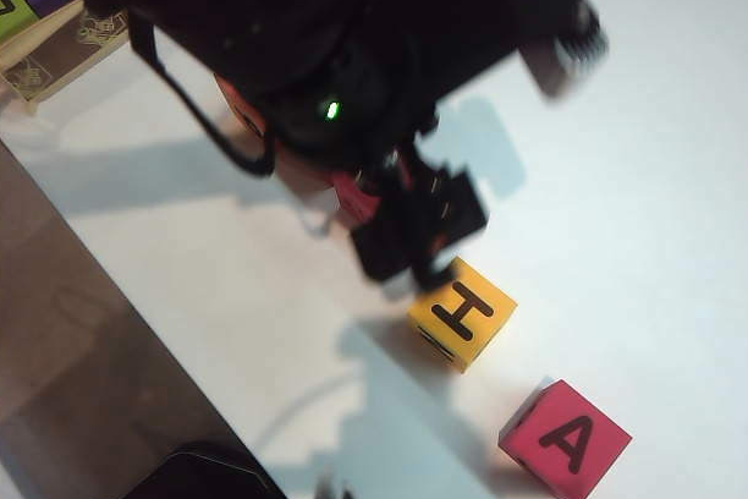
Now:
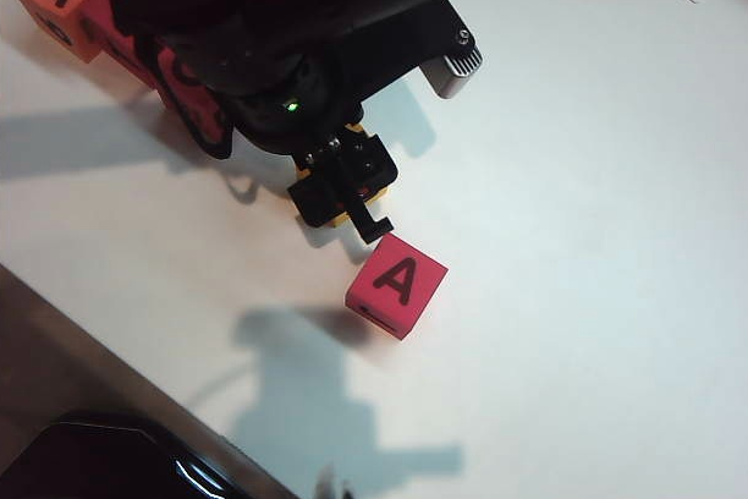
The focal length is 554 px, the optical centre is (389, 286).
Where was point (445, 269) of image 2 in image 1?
[626, 433]
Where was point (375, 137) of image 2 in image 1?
moved
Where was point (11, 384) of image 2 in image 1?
[149, 405]
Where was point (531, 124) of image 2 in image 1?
[740, 255]
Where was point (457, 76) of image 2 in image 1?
moved
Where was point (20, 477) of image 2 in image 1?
out of view
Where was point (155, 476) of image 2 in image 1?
out of view
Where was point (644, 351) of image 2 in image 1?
out of view
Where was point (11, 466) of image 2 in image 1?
[136, 488]
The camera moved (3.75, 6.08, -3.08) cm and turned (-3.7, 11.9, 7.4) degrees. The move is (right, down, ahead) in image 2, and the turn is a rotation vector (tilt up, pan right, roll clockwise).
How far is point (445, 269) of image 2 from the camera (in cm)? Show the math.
In image 1: (626, 433)
Lens distortion: small
With the camera's turn undone = (626, 433) rotated by (3.7, -11.9, -7.4) degrees = (511, 365)
Shift in y = 365 - 269 = 96 px
Pixels from centre = 365 - 286 = 79 px
Depth = (focal length * move down - pixels from centre * move ahead) / shift = (554 * 6.08 - 79 * (-3.08)) / 96 = (3368.32 - (-243.32)) / 96 = 3611.64 / 96 = 37.6 cm
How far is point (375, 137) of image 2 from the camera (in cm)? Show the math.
In image 1: it moved, so can't triangulate
Depth: about 29.8 cm
